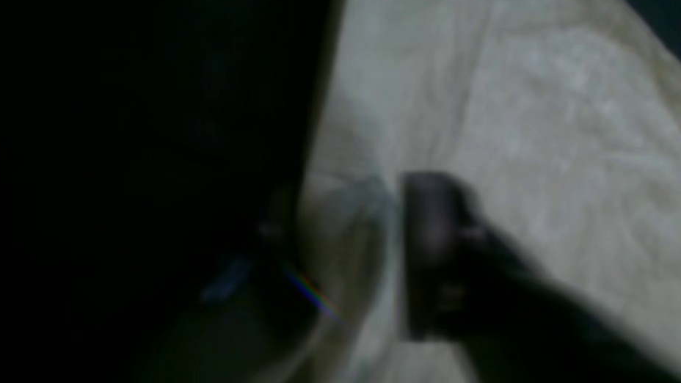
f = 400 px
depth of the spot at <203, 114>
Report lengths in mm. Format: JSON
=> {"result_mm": 98}
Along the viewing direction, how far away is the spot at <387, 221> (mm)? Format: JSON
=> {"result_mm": 104}
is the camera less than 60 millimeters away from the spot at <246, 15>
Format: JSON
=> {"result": false}
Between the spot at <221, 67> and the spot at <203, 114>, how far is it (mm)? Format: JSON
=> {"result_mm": 12}
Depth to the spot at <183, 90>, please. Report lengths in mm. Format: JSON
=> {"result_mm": 96}
